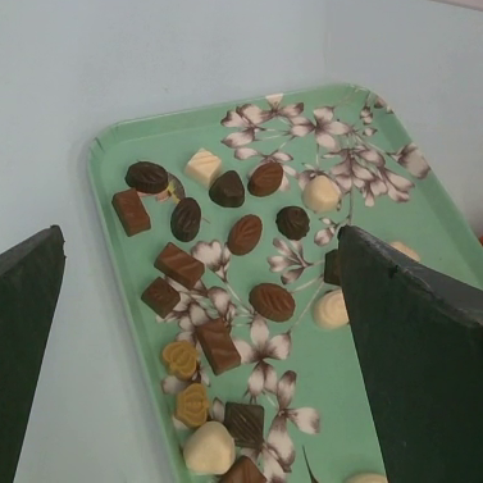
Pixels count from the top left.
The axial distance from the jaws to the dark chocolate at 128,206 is 15.5 cm.
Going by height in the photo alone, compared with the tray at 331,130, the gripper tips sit lower.
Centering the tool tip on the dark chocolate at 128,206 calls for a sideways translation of 5.8 cm to the left.
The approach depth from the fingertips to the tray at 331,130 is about 26.9 cm.
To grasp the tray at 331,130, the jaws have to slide right.
